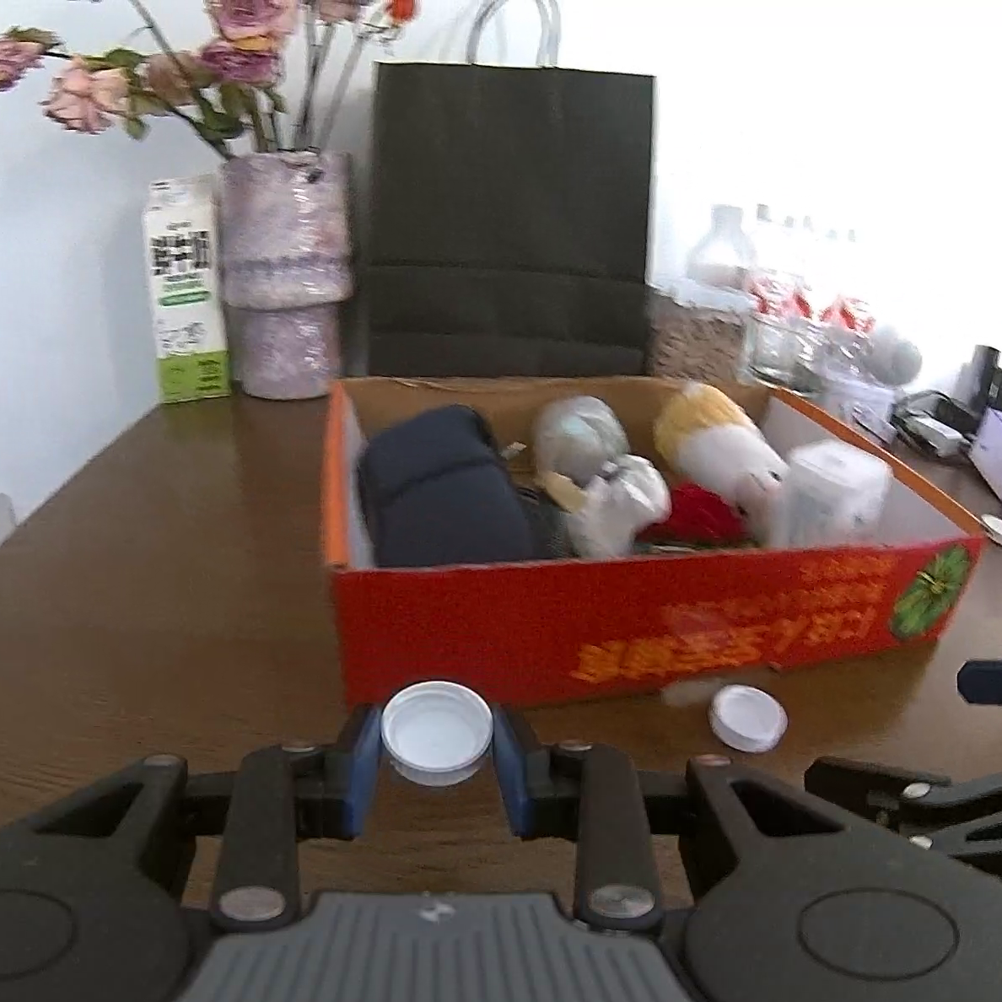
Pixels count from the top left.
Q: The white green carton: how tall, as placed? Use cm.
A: It's 21.7 centimeters tall.
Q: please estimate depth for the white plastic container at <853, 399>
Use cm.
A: 52.3 centimeters or so.
